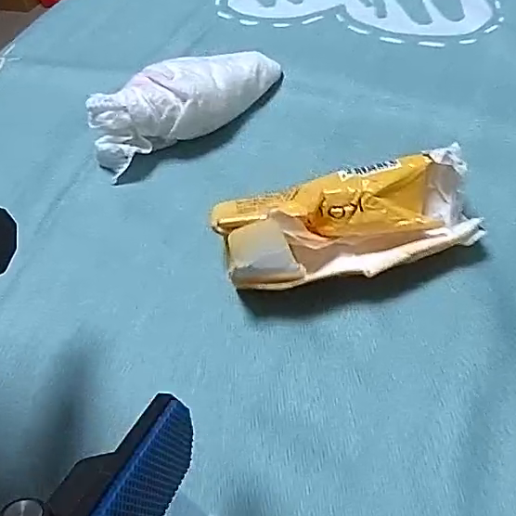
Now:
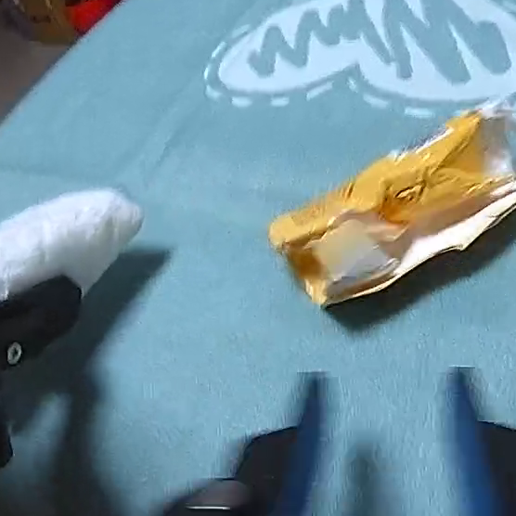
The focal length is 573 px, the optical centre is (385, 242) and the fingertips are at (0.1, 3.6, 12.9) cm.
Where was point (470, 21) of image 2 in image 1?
out of view
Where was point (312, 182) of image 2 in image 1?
[305, 83]
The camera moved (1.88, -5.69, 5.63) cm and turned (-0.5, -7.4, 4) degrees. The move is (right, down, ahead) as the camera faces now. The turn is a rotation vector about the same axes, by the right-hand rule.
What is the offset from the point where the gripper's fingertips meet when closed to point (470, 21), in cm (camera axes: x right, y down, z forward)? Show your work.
Same point in image 1: out of view, so can't triangulate
Depth ≈ 26.3 cm
Right of the camera ≈ 4.1 cm
Down from the camera ≈ -10.8 cm
Offset = (right, down, depth) − fingertips = (4.1, -10.8, 26.3) − (0.1, 3.6, 12.9) = (4.0, -14.4, 13.4) cm
Is that point where the fingertips would close? no
